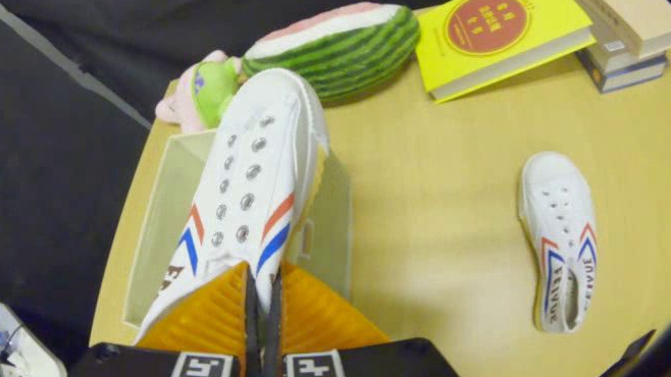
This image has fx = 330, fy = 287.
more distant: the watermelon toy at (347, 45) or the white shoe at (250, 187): The watermelon toy
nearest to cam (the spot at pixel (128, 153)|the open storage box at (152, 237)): The open storage box at (152, 237)
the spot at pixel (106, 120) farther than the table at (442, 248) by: 45 centimetres
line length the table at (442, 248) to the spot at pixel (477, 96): 26 centimetres
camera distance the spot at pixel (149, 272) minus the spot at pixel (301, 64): -9 centimetres
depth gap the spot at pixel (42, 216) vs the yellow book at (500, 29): 28 centimetres
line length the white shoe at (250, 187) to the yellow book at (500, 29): 43 centimetres
